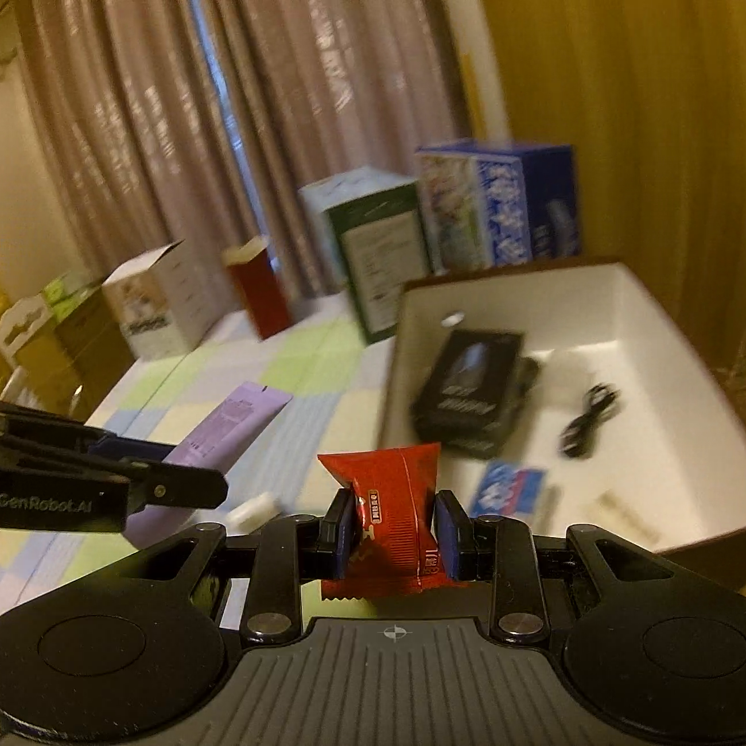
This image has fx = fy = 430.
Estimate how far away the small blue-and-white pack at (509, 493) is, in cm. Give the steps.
Real span ≈ 5.0 cm
Edges: (476, 487), (538, 499)
Span in pixels = √((538 - 476)² + (499 - 487)²) = 63 px
Distance from the camera = focal length × real span / span in pixels = 430 × 5.0 / 63 = 34.1 cm
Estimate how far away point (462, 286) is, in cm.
44.8
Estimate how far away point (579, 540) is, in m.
0.082
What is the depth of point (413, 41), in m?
1.023
